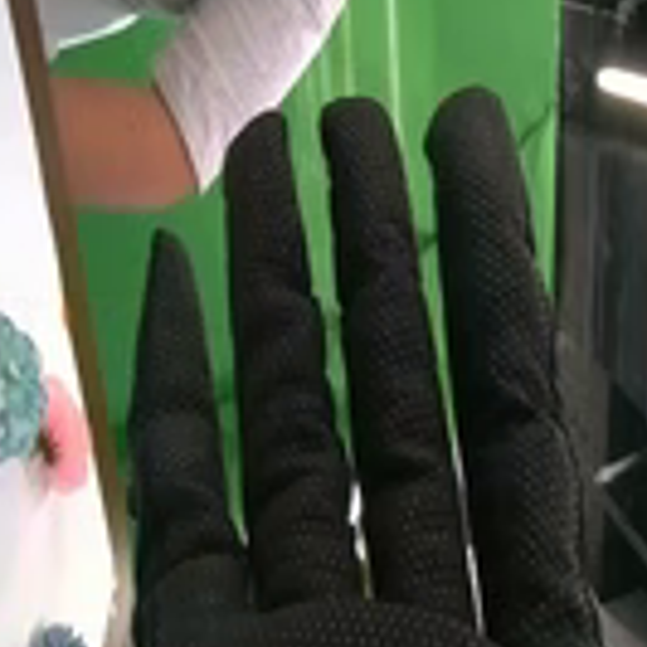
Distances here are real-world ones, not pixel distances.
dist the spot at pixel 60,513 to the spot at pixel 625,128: 2.53 m
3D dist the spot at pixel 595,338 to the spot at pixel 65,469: 2.68 m
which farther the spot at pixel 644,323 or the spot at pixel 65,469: The spot at pixel 644,323
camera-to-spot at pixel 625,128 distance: 2.34 m
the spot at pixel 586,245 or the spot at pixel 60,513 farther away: The spot at pixel 586,245
